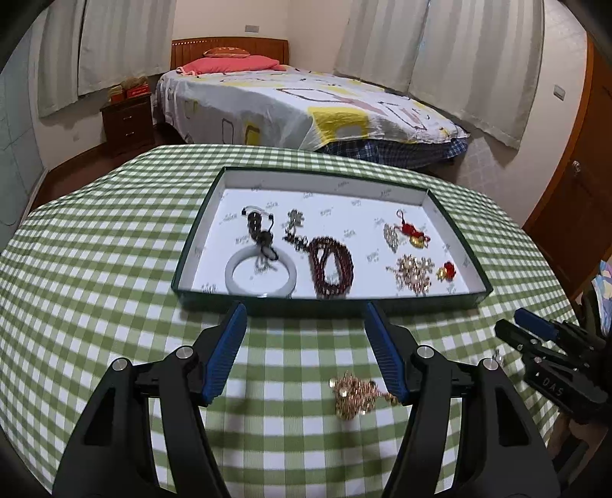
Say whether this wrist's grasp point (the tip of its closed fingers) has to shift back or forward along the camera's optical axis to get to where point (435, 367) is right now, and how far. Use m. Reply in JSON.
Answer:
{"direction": "back", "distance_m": 0.066}

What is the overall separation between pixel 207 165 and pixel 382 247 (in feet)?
1.16

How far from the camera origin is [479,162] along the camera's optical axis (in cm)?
127.8

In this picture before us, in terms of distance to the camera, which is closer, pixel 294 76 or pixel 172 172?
pixel 172 172

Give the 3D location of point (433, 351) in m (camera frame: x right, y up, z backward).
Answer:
(0.047, -0.039, -0.072)

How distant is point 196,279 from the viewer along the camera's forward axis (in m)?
0.21

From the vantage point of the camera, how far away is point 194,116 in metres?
0.97

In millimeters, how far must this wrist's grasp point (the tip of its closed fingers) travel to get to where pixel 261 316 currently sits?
81

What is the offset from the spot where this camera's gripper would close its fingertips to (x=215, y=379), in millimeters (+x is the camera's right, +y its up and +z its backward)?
(-31, -11, 62)

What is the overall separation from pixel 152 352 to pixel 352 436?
174 millimetres

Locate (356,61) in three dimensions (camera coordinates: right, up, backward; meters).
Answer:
(0.433, 1.603, -1.539)

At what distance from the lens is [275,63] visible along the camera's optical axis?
5.533 ft

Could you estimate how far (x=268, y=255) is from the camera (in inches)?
9.35

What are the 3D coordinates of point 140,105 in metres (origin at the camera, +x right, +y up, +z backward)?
(-1.337, 1.146, -1.294)

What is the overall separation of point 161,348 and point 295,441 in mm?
129

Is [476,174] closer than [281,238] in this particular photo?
No

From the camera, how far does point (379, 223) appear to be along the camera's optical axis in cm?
31.5

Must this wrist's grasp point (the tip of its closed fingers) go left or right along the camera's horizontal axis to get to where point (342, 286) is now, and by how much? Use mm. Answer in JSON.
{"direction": "right", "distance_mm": 36}

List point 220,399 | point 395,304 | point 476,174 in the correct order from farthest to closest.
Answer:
point 476,174 → point 395,304 → point 220,399

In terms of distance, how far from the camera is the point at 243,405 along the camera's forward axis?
14.1 centimetres

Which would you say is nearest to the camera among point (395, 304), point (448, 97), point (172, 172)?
point (395, 304)

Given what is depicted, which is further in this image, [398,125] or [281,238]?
[398,125]

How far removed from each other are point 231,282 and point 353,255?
136 mm

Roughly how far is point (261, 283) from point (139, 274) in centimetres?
13.6

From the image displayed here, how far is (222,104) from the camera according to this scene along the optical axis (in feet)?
2.39

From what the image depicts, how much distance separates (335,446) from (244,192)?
0.32 m

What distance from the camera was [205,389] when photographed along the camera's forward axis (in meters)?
0.06
